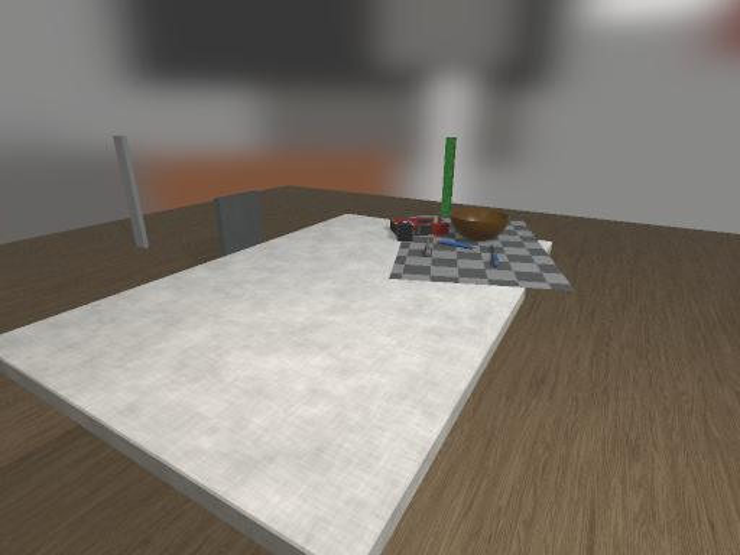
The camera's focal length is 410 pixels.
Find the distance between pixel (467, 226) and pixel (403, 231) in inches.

6.3 in.

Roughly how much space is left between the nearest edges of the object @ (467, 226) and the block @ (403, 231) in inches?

4.1 in.

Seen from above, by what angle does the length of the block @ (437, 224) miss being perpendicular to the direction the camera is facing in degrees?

11 degrees.

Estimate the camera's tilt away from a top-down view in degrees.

68 degrees.

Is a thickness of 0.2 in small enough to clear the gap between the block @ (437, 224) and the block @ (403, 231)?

Yes.

